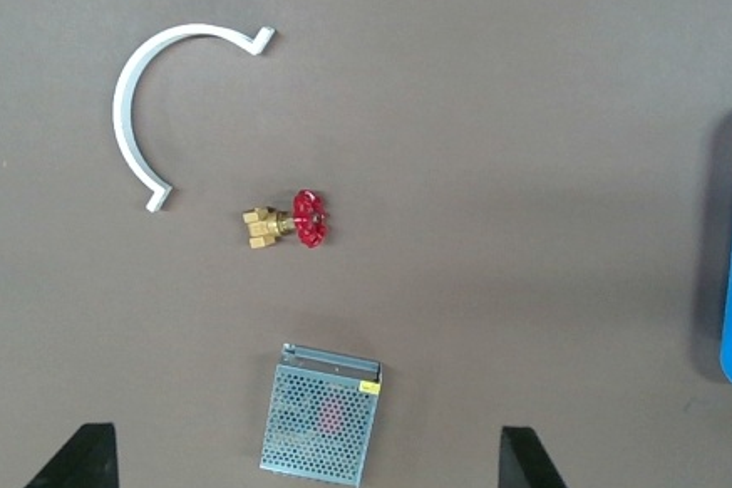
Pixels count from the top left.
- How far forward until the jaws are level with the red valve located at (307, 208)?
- approx. 41.6 cm
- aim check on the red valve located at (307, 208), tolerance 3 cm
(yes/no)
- no
